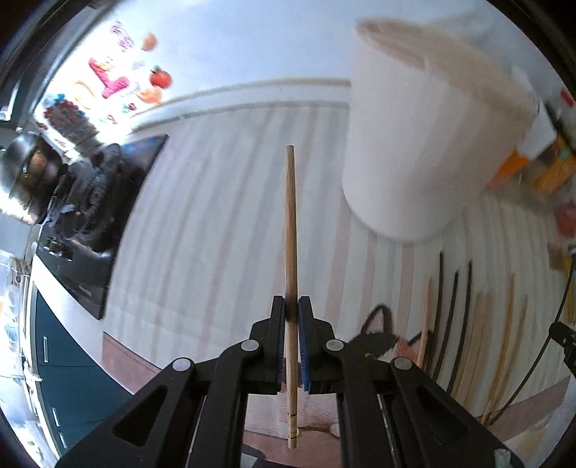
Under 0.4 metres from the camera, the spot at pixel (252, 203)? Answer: Yes.
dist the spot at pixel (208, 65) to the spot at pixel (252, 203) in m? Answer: 0.298
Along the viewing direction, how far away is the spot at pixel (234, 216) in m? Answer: 0.281
